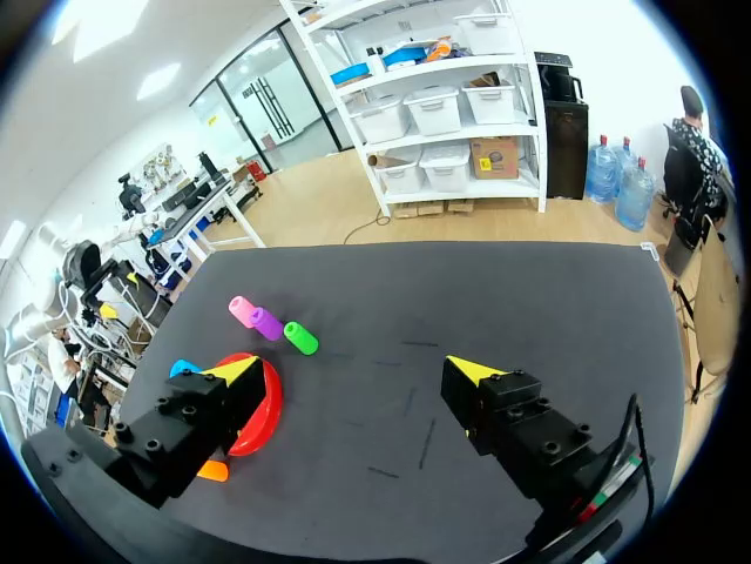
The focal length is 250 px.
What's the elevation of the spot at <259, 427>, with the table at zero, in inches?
0.8
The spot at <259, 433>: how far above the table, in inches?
0.7
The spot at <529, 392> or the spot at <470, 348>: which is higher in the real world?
spot at <529, 392>
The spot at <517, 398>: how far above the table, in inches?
7.7
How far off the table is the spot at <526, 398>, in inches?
7.6
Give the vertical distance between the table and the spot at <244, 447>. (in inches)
0.8
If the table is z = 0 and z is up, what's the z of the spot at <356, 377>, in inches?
0.0
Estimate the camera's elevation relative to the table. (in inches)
11.1
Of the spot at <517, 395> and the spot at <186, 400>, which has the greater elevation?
spot at <186, 400>
